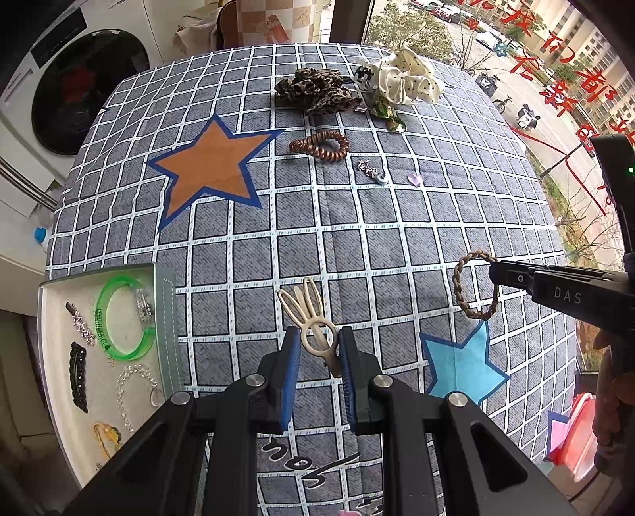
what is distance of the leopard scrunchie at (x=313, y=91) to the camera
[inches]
8.6 inches
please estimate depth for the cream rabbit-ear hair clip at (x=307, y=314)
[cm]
13.0 centimeters
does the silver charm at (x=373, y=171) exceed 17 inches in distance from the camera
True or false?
false
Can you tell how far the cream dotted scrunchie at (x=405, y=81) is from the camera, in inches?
8.4 inches
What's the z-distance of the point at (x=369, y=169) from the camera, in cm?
23.3 centimeters
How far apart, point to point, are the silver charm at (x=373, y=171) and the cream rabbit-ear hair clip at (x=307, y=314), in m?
0.175 meters
